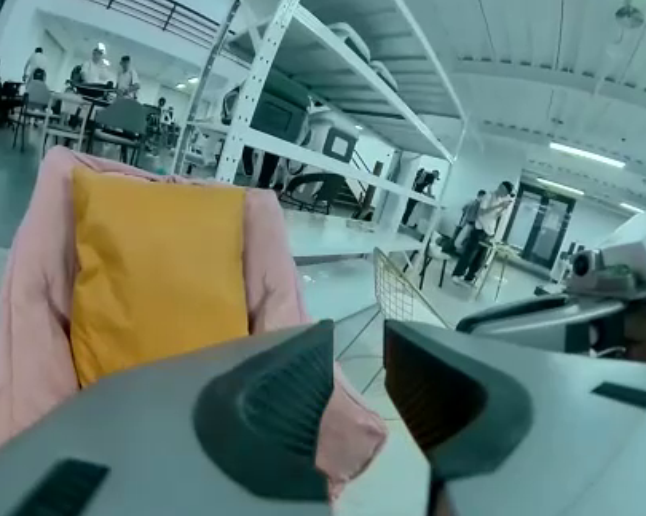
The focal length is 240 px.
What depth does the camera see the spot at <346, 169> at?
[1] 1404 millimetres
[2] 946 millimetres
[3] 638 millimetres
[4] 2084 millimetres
[2] 946 millimetres
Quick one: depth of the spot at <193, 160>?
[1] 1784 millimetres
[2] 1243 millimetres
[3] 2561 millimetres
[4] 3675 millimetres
[3] 2561 millimetres
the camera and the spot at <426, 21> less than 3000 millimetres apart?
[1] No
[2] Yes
[2] Yes
